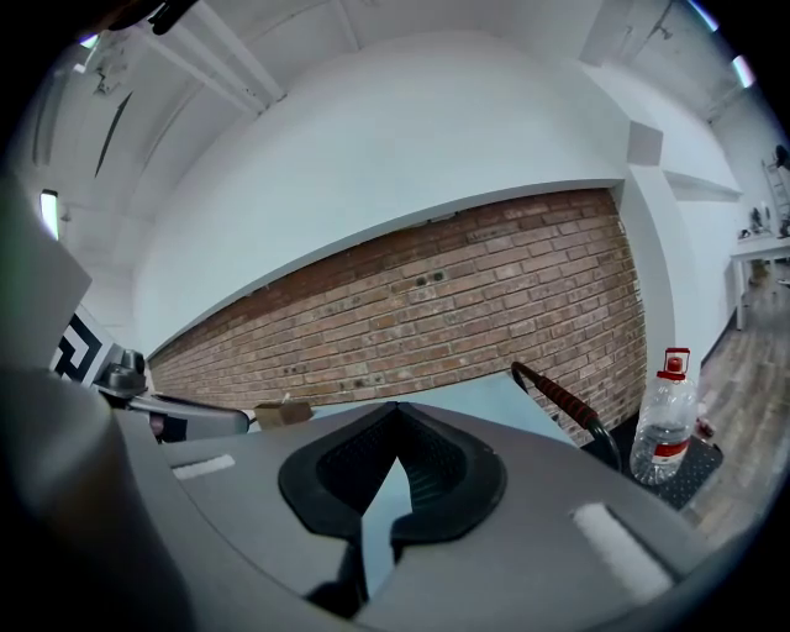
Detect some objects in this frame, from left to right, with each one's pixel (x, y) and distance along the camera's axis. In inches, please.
1. brown cardboard box: [267, 416]; 23.7 in
2. white desk: [495, 398]; 20.4 in

